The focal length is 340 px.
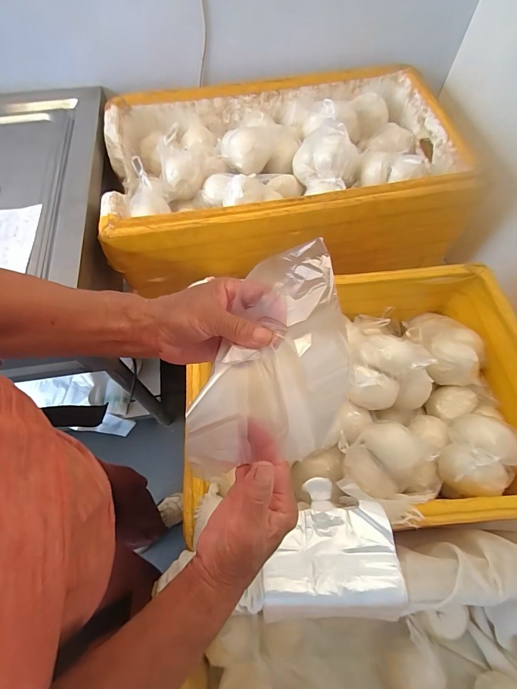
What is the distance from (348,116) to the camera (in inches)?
29.88

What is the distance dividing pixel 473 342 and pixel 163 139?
31.30 inches

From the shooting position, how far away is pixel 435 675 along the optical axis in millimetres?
530

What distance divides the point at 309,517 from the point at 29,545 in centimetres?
31.8

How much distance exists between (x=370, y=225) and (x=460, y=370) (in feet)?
1.08

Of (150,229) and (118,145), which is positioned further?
(118,145)

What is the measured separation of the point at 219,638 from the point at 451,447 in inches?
17.80

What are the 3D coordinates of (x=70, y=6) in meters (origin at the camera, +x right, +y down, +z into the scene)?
(-0.439, -0.788, 0.796)

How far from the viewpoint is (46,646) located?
0.24 meters

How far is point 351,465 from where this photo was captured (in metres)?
0.53

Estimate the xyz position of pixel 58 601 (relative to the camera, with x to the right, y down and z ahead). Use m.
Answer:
(-0.154, 0.199, 0.264)

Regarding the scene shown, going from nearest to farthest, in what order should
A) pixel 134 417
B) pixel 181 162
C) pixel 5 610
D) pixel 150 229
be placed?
pixel 5 610 < pixel 150 229 < pixel 181 162 < pixel 134 417

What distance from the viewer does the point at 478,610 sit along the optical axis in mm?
602

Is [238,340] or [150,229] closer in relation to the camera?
[238,340]

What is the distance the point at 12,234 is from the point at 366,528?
762mm

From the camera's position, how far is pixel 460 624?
0.56 meters

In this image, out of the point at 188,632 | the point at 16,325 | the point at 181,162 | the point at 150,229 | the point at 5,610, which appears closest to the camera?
the point at 5,610

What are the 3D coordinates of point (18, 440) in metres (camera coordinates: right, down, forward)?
(-0.183, 0.074, 0.261)

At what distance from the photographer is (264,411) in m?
0.28

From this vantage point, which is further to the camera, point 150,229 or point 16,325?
point 150,229

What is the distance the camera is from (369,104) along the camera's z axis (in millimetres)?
797

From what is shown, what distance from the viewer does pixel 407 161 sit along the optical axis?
0.68m

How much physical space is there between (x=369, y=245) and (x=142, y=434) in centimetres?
91.0
